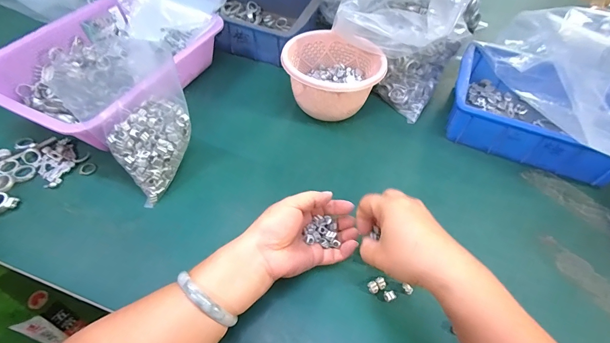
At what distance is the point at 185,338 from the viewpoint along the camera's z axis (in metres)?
0.265

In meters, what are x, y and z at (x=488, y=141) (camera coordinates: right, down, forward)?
(0.265, -0.044, 0.456)

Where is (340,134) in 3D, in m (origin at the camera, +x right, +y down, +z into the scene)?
(0.055, -0.057, 0.491)

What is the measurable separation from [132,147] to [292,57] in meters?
0.257

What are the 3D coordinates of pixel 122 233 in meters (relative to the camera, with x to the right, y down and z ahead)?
(-0.214, 0.073, 0.373)

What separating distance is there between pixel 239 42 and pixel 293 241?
1.358 feet

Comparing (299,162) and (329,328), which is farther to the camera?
(299,162)

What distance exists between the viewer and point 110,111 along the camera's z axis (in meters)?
0.379

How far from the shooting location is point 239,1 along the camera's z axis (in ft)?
2.256

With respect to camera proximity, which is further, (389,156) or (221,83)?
(221,83)

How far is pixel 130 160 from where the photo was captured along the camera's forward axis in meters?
0.375

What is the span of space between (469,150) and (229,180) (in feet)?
1.159

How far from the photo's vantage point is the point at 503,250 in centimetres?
37.9

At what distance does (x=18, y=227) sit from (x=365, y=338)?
16.19 inches

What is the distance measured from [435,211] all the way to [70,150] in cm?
50.0

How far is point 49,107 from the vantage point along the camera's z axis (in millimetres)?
443

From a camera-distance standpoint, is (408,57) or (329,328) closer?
(329,328)

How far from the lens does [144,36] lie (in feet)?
1.823

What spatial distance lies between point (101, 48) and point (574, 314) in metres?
0.750

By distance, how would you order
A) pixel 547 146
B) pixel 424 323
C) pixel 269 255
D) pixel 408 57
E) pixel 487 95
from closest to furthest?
pixel 269 255
pixel 424 323
pixel 547 146
pixel 408 57
pixel 487 95

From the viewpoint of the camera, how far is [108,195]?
0.401 metres

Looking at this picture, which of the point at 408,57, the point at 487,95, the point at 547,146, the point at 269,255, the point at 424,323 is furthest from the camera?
the point at 487,95

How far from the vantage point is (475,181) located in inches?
17.05
